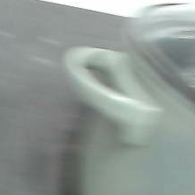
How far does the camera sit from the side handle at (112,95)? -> 20.5 centimetres.
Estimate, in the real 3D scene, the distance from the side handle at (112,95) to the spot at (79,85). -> 1.9 centimetres.
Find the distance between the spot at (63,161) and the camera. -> 35.3 centimetres.
